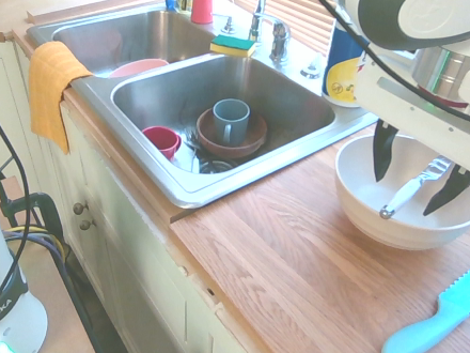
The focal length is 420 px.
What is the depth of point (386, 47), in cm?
35.0
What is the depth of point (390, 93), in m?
0.472
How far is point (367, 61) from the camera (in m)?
0.482
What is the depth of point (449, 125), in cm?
42.7
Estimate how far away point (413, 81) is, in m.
0.442
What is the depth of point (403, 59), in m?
0.456
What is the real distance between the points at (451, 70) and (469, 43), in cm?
2.8
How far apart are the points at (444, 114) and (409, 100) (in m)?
0.039
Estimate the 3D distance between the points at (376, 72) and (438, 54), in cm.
9.5
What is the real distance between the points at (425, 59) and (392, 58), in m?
0.061
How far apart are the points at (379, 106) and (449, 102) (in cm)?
8.8
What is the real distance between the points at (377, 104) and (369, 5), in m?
0.195
